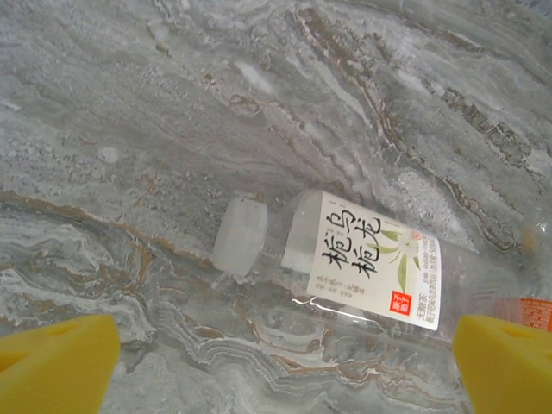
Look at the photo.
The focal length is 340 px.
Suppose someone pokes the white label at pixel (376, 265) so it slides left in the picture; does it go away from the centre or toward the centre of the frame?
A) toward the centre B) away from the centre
A)
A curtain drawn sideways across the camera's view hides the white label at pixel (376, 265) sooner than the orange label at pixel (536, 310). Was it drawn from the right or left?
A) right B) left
B)
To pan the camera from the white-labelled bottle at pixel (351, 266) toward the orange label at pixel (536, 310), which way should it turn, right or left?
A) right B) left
A)
